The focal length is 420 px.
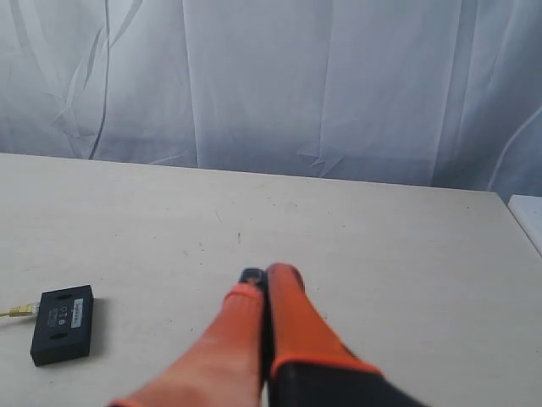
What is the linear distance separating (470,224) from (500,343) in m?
0.225

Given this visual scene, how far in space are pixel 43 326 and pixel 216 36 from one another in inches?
19.80

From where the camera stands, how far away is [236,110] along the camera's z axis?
0.783 metres

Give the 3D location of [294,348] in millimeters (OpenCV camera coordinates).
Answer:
(4, 29, 76)

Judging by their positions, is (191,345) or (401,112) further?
(401,112)

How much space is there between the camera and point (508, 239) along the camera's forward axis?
0.641m

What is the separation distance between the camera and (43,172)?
0.737 m

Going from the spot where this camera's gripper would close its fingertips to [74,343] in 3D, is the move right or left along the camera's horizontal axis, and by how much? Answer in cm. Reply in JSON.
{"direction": "left", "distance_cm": 19.9}

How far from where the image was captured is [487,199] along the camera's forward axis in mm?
727

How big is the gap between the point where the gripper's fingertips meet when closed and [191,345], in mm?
372

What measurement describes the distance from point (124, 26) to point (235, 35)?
0.631ft

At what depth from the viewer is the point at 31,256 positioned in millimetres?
565

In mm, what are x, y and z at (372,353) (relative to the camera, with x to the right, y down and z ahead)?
(113, 185, 466)

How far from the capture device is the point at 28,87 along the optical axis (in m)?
0.809

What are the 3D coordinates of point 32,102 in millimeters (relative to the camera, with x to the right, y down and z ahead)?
(-465, -165, 826)

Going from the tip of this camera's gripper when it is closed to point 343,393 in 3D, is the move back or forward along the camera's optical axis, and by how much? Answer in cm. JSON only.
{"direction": "back", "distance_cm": 5.8}

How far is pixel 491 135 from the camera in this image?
2.475 ft

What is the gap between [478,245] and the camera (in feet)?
2.051

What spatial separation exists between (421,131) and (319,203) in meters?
0.241

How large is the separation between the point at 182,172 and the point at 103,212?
160mm

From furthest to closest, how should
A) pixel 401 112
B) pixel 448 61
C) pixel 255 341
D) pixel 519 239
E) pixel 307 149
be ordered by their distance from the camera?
pixel 307 149 → pixel 401 112 → pixel 448 61 → pixel 519 239 → pixel 255 341

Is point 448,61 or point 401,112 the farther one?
point 401,112

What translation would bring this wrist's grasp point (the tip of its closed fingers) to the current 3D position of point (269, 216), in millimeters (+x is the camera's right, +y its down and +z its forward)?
(0, 16, 541)

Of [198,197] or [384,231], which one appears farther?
[198,197]

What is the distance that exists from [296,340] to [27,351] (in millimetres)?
474

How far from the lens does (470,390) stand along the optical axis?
0.436 meters

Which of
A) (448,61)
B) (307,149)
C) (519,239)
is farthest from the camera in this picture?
(307,149)
